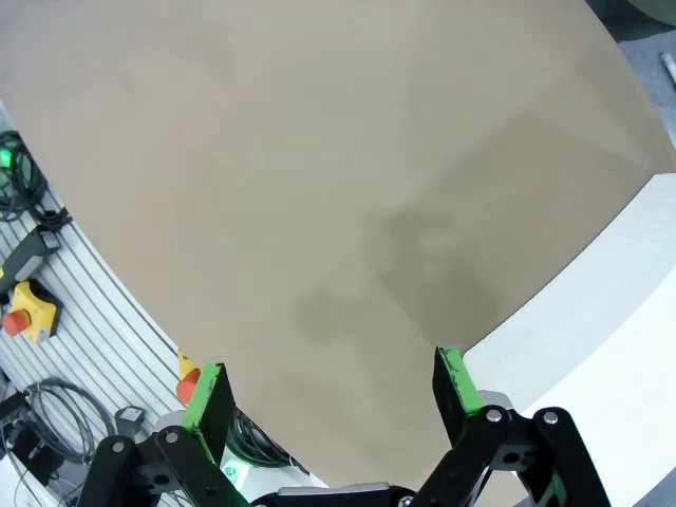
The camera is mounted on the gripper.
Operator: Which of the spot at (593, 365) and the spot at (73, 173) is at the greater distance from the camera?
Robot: spot at (73, 173)
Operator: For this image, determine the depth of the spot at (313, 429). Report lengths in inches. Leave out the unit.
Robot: 15.6
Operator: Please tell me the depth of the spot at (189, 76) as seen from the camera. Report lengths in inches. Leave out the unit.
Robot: 12.7
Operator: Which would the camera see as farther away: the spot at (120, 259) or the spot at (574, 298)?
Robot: spot at (120, 259)
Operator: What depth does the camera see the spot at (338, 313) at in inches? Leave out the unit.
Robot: 14.5
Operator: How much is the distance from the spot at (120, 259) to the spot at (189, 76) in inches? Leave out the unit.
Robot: 7.9
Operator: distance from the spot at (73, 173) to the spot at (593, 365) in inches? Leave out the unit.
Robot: 20.5
